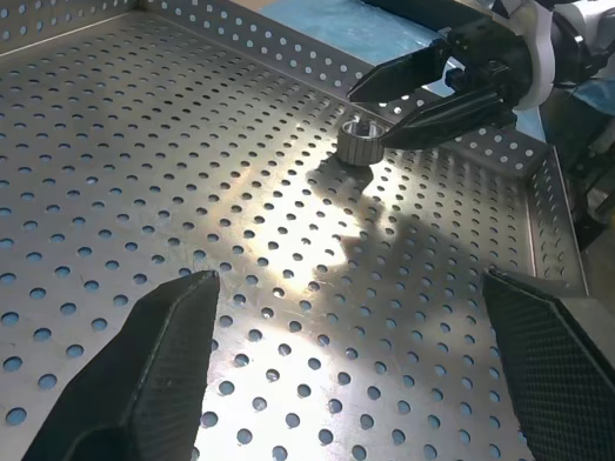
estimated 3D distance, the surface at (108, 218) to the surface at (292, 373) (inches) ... 5.0
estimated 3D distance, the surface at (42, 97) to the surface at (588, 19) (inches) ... 13.7
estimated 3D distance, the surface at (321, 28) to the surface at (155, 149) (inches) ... 12.6
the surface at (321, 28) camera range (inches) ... 21.1
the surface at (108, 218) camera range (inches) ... 9.6
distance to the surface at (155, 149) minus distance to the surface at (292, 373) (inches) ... 3.6
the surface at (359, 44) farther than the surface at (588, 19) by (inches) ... 9.8
